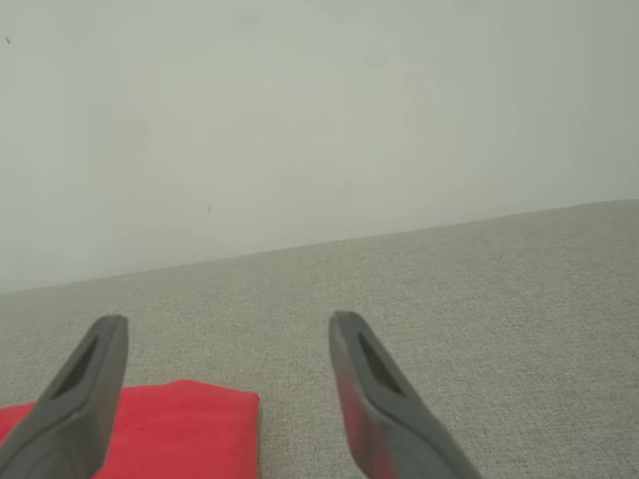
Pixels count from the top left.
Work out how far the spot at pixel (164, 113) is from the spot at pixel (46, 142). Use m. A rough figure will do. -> 0.16 meters.
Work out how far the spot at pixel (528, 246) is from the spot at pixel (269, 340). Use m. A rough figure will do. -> 0.24 meters.
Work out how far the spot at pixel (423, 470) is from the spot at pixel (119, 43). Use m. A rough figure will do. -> 0.63 meters.
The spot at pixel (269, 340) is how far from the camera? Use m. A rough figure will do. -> 0.34 meters.
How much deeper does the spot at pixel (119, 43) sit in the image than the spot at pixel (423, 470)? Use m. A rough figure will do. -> 0.52 meters.
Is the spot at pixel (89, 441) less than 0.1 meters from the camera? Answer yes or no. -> Yes.
